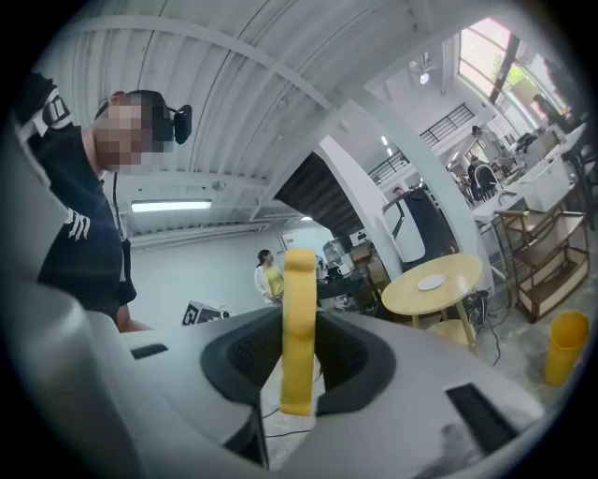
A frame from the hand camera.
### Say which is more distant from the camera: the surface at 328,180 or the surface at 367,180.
The surface at 367,180

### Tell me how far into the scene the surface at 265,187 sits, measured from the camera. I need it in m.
Approx. 2.46m

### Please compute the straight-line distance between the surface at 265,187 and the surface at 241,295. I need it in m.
Approx. 2.33m

